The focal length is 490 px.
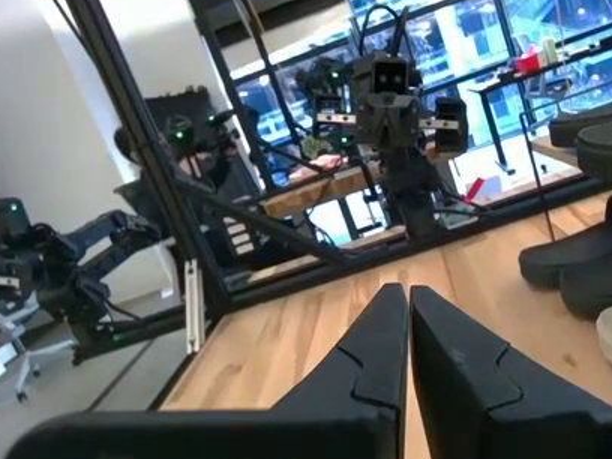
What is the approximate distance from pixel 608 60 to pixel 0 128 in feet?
16.46

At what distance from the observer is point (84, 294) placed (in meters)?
0.86

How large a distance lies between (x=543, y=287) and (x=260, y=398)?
33.3 centimetres

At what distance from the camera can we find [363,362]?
2.74 inches

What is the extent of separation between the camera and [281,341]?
0.66m

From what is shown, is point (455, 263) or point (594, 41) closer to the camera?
point (455, 263)

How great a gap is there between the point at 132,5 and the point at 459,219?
4232 millimetres

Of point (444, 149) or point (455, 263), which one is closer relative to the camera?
point (444, 149)

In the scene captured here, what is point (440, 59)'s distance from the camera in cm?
439.2

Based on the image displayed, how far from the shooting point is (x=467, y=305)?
21.65 inches

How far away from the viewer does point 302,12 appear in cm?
463.0

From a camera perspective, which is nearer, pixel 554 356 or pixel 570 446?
pixel 570 446

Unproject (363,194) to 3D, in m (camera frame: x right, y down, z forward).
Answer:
(0.225, -0.135, 1.870)

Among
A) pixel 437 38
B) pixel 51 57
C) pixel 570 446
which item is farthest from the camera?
pixel 437 38

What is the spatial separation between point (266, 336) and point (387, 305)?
24.47 inches

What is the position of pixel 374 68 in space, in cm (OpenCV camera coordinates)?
(8.6, -20.2, 60.4)

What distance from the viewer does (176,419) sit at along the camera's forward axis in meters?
0.04

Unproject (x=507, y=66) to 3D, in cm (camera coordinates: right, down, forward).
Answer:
(183.3, -148.3, 423.1)

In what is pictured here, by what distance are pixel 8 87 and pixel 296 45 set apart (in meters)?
2.35

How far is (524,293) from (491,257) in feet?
0.44

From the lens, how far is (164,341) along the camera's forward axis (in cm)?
86.6

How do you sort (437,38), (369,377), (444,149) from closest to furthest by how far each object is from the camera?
(369,377), (444,149), (437,38)

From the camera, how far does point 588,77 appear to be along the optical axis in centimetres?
408.9
